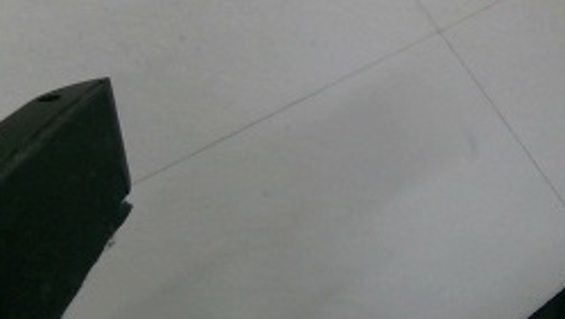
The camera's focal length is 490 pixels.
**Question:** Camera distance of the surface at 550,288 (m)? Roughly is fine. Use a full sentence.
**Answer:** The surface at 550,288 lies at roughly 0.16 meters from the camera.

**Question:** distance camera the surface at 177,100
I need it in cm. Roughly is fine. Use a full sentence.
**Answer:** Relative to the camera, the surface at 177,100 sits at a depth of 17 centimeters.

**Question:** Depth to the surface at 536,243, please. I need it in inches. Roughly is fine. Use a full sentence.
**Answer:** The range from the camera to the surface at 536,243 is 7 inches.

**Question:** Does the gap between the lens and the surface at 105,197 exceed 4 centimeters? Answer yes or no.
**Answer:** Yes.

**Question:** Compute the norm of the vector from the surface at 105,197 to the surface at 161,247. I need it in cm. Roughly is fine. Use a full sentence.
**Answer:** The estimated distance from the surface at 161,247 to the surface at 105,197 is 8 centimeters.

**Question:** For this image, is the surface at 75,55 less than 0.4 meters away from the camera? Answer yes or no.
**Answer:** Yes.

